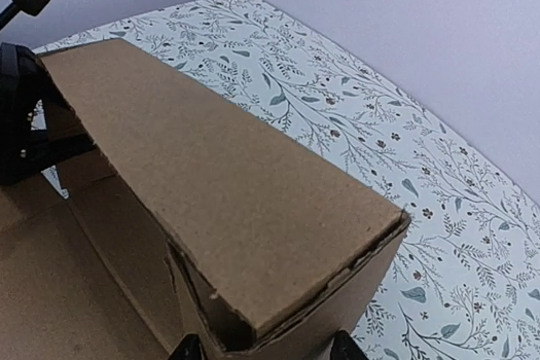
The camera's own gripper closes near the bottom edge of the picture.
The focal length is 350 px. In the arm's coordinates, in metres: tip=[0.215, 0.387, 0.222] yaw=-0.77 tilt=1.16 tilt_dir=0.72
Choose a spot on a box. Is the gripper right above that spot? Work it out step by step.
Box: pixel (203, 225)
Going straight down, the gripper lands at: (264, 348)
Error right in the image ≈ -0.021 m
Error up in the image ≈ 0.016 m
Image right, in the arm's axes = (cos(yaw), sin(yaw)) = (cos(-0.77), sin(-0.77)) = (0.718, -0.696)
Image up, in the arm's axes = (-sin(yaw), cos(yaw)) = (0.696, 0.718)
Move = error right × image right + error up × image up = -0.021 × (0.718, -0.696) + 0.016 × (0.696, 0.718) = (-0.004, 0.026) m
Goal = tip + move = (0.215, 0.387) + (-0.004, 0.026) = (0.211, 0.413) m
Distance to move = √((-0.004)² + 0.026²) = 0.026 m
Lined up (within 0.02 m)? 0.026 ≥ 0.02, so no
